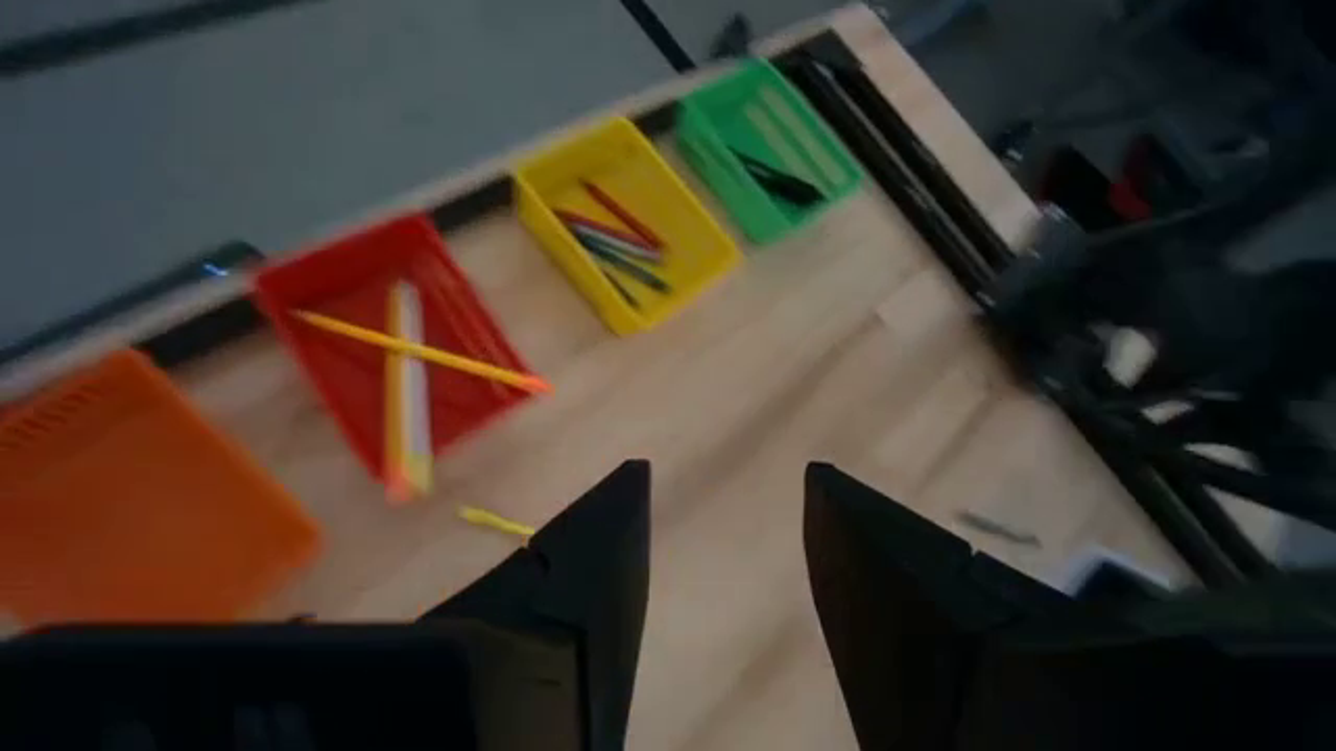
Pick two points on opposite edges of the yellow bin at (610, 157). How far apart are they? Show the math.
Real size ≈ 11.9 cm
Opposite edges: (563, 268), (676, 175)
Size in the image = √((676 − 563)² + (268 − 175)²) = 146 px
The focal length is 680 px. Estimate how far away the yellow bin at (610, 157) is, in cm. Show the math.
Depth = focal length × real size ÷ size in the image = 680 × 11.9 ÷ 146 = 55.4 cm
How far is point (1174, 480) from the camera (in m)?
0.673
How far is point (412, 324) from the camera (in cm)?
44.5
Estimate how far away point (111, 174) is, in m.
1.191
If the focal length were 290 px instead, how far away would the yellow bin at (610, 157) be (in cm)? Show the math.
Depth = focal length × real size ÷ size in the image = 290 × 11.9 ÷ 146 = 23.6 cm
